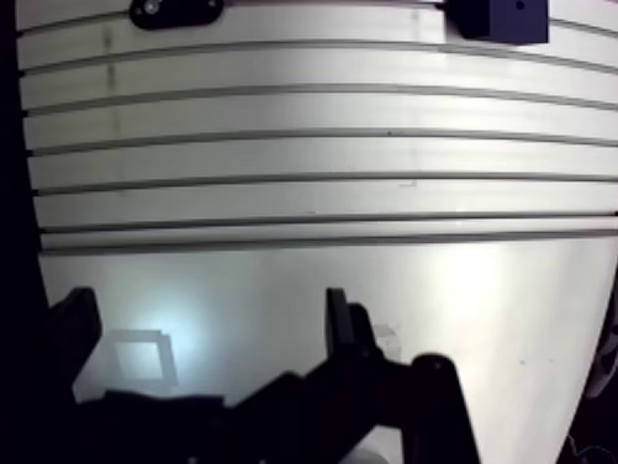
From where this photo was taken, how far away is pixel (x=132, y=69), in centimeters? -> 48.1 cm
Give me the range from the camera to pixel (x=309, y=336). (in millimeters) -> 584 mm
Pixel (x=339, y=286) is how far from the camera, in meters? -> 0.570 m
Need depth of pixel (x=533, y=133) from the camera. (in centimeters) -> 53.5 cm
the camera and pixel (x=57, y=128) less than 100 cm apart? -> Yes
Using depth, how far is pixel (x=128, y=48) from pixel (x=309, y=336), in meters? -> 0.407 m
